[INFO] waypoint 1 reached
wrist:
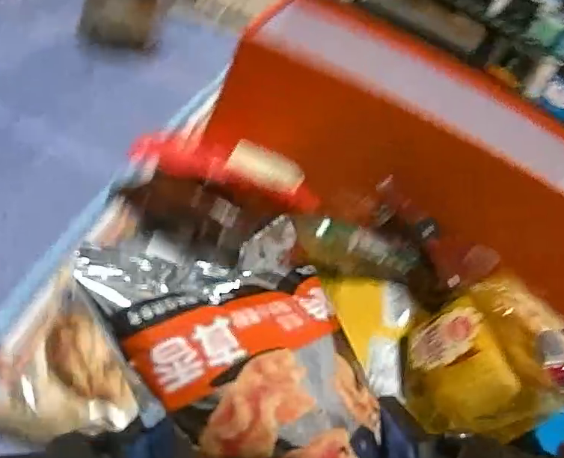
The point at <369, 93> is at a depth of 0.290 m.
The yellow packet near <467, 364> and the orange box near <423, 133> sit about 0.137 m from each other.
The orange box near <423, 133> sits 0.294 m from the camera.
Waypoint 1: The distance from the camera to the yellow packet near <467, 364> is 0.205 m.
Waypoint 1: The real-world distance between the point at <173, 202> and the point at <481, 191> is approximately 0.173 m.
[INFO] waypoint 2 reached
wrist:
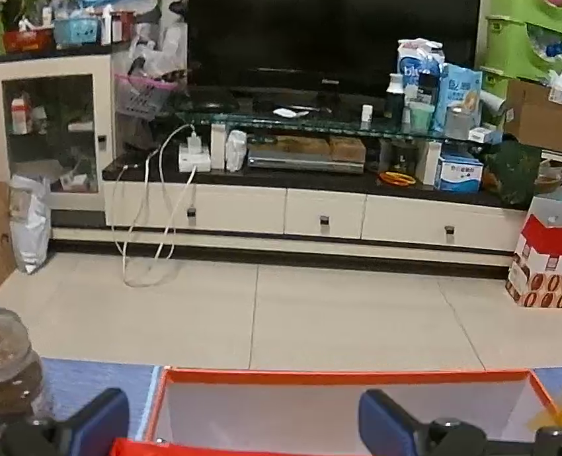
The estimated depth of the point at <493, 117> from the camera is 1.705 m.
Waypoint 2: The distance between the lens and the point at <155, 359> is 1.131 m.
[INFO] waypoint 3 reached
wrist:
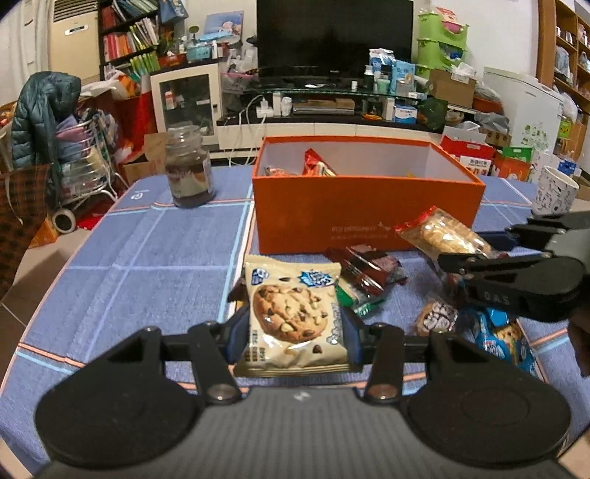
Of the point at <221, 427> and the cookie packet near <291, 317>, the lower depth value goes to the point at <221, 427>.
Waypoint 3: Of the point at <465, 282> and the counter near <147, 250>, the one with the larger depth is the counter near <147, 250>.
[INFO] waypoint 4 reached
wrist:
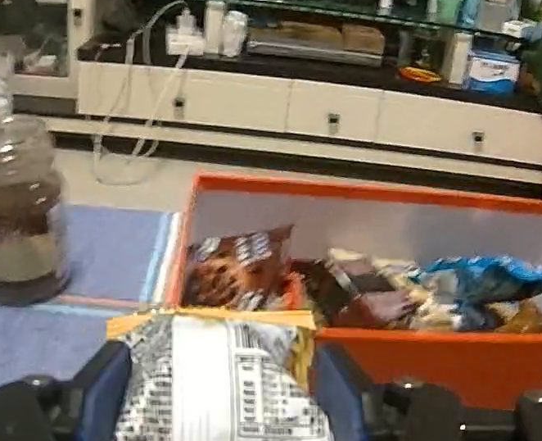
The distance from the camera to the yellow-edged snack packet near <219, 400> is 0.129 m.
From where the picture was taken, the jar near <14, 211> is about 0.401 m away.
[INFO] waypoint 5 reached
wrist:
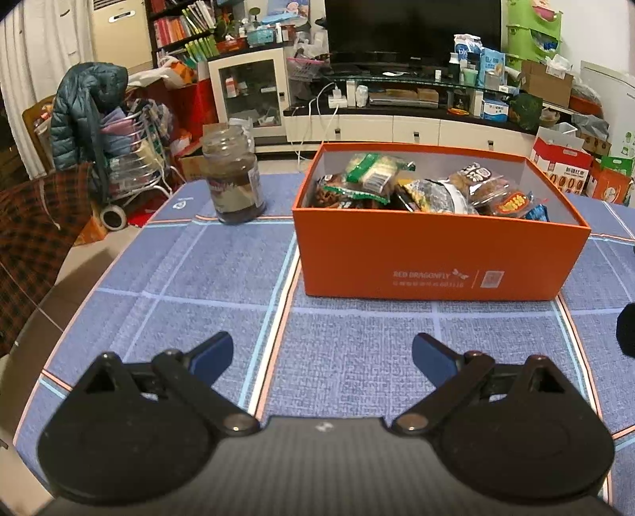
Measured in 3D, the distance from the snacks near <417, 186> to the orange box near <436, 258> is 0.079 m.
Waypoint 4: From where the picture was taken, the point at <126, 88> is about 1.558 m away.
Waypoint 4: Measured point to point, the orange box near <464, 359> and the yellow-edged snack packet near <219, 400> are 0.196 m apart.
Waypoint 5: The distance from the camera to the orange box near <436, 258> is 0.247 m.
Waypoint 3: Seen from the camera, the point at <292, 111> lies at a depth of 1.483 m.
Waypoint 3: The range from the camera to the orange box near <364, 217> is 0.309 m.
